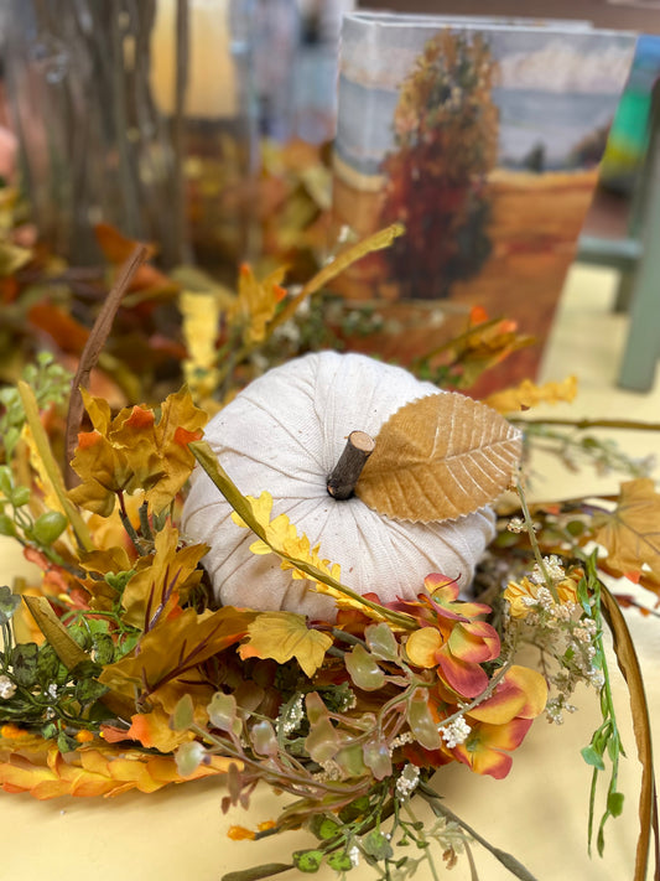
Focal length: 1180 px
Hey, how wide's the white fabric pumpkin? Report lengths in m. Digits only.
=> 0.123
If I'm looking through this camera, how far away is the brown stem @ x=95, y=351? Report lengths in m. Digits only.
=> 0.496
